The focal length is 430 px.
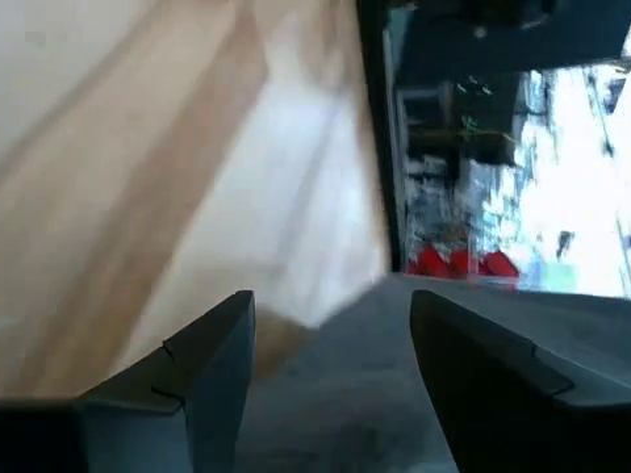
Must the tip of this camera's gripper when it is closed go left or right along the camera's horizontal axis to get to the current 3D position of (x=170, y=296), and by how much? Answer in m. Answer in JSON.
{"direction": "left", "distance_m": 0.055}

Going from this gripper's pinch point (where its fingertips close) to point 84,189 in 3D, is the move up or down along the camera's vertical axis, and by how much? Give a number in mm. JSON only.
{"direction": "up", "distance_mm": 31}

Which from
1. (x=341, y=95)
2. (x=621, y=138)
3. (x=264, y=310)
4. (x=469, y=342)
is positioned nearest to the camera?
(x=469, y=342)

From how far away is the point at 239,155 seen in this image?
182 mm

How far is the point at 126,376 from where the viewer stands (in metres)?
0.061

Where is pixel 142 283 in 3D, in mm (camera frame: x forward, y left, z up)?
(128, 53, -14)

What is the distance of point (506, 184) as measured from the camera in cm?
460.3

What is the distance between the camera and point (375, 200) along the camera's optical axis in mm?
478

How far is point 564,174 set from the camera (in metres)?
4.404

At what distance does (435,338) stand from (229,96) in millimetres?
127

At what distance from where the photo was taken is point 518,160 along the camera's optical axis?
4568 millimetres

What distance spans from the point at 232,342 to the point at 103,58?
83mm

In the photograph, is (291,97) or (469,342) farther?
(291,97)

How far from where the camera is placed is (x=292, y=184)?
0.791 feet

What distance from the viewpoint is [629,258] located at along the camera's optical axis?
4126mm

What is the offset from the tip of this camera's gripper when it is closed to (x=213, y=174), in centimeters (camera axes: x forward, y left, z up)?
(5.3, 4.5, 4.3)

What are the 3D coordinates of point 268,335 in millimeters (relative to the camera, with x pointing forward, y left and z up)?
(221, 24, -52)

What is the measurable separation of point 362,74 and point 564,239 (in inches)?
184.56

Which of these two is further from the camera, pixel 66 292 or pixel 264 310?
pixel 264 310

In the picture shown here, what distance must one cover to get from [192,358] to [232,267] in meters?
0.114

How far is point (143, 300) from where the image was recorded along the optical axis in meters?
0.129

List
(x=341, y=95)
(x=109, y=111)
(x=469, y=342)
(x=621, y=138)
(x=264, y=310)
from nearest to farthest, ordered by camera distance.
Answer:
(x=469, y=342) < (x=109, y=111) < (x=264, y=310) < (x=341, y=95) < (x=621, y=138)

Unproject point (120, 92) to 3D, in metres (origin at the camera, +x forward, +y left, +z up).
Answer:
(0.115, 0.054, 0.040)

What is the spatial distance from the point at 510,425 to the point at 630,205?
5.052 m

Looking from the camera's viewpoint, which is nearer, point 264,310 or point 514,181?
point 264,310

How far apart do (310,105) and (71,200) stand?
18.6cm

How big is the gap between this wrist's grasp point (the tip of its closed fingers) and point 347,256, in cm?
26.4
